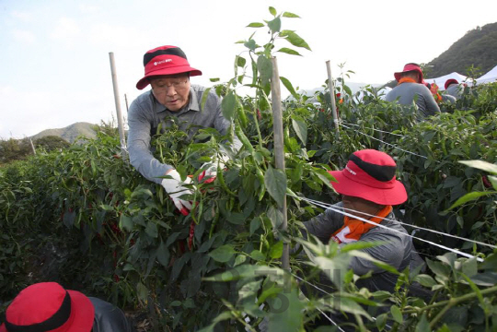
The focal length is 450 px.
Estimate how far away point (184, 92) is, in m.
2.462
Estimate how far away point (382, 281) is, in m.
2.052
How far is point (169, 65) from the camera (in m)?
2.335
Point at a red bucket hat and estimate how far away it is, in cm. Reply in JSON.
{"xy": [370, 178], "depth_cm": 204.9}
